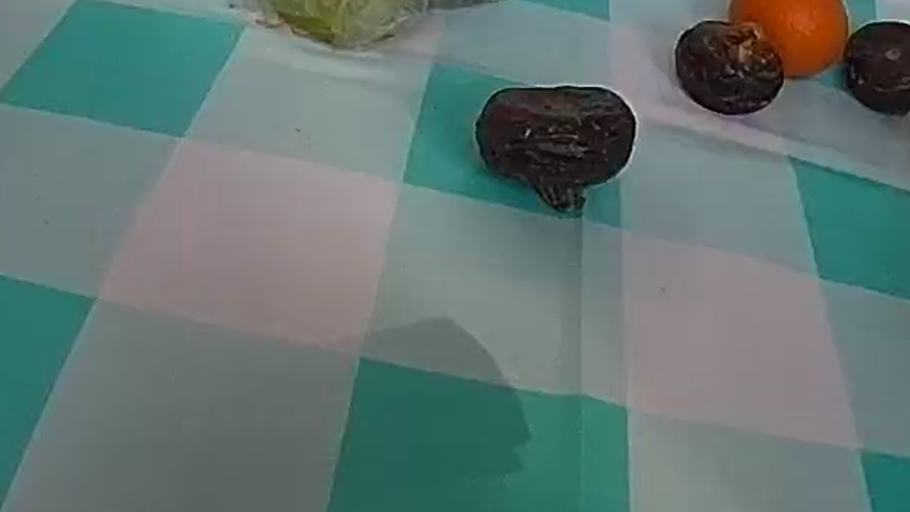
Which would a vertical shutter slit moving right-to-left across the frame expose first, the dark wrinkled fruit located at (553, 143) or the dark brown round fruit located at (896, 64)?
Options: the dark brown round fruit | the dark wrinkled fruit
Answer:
the dark brown round fruit
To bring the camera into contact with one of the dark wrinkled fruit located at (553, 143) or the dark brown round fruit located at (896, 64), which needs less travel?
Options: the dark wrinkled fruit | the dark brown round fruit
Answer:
the dark wrinkled fruit
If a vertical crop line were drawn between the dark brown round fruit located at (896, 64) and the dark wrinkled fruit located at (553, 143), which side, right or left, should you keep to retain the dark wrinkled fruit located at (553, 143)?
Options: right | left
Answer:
left
